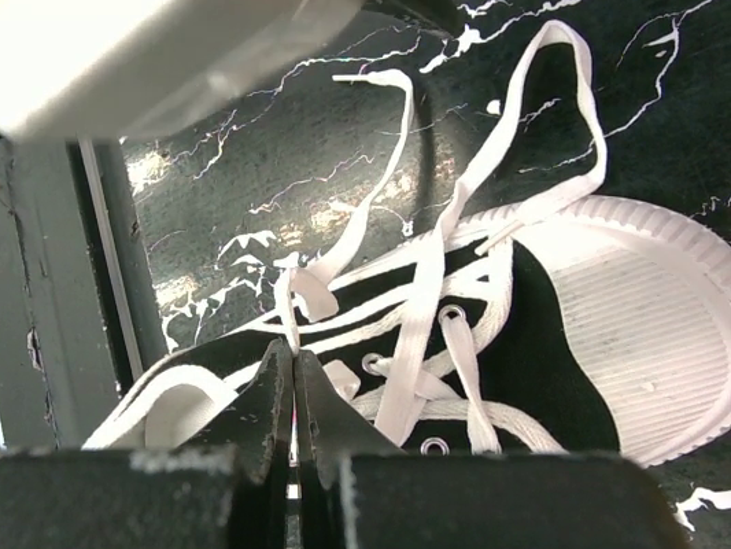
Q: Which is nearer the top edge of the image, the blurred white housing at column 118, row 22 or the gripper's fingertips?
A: The blurred white housing at column 118, row 22.
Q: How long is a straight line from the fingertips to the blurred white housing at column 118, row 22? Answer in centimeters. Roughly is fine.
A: 11 cm.
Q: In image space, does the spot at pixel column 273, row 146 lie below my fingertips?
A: No.
